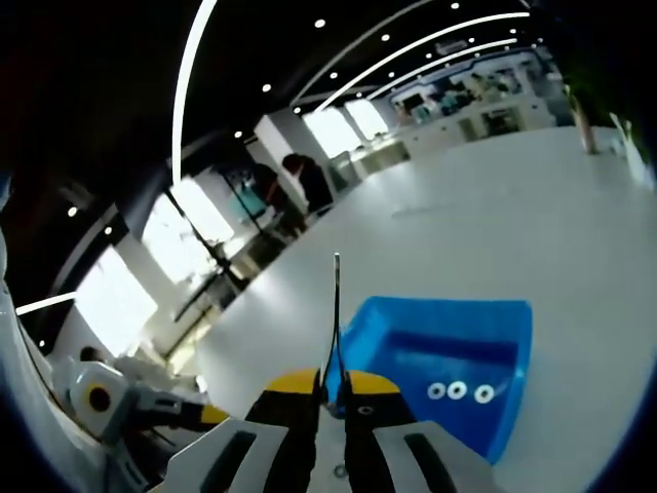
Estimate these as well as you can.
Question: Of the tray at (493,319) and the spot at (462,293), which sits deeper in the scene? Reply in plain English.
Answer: Measured from the camera, the farther of the tray at (493,319) and the spot at (462,293) is the spot at (462,293).

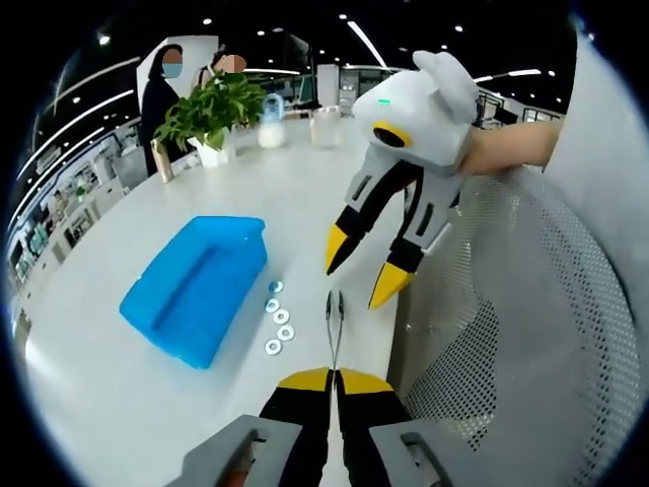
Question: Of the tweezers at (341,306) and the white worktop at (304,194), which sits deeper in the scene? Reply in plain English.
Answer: Measured from the camera, the farther of the tweezers at (341,306) and the white worktop at (304,194) is the white worktop.

